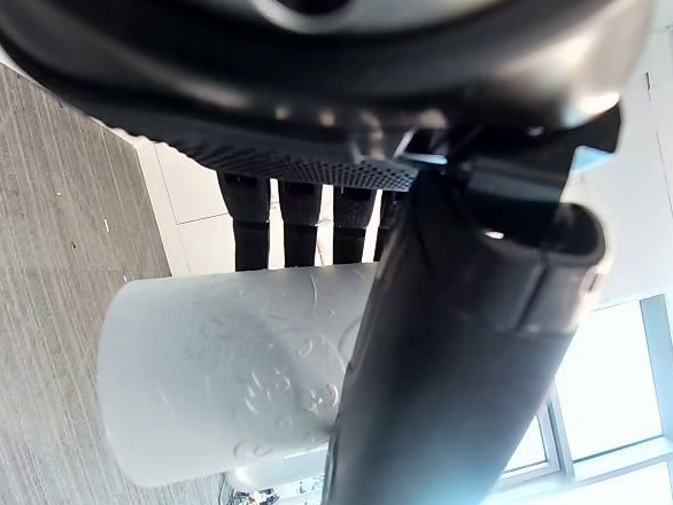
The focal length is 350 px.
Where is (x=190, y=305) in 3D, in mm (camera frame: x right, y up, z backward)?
(-44, -16, -108)

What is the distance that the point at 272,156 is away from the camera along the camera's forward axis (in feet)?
0.24

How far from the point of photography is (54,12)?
4.3 cm

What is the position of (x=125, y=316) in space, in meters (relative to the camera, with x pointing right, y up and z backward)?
(-0.061, -0.019, -0.106)

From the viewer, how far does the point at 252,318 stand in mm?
107

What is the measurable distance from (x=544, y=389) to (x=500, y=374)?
10 millimetres

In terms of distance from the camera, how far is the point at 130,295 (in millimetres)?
112

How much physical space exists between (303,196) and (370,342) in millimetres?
74

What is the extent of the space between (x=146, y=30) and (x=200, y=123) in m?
0.01

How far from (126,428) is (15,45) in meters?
0.09

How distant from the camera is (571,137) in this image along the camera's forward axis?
0.168 feet

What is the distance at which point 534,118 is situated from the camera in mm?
49

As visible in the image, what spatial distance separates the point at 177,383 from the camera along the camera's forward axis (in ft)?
0.32

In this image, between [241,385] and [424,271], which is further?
[241,385]

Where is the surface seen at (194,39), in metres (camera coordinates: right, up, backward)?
(-0.017, 0.026, -0.045)

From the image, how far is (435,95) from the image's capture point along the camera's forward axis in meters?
0.05

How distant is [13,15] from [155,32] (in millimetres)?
18

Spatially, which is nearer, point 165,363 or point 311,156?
point 311,156

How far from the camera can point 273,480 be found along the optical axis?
12.1 centimetres

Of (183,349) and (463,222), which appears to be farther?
(183,349)

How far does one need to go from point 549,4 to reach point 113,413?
0.12 metres
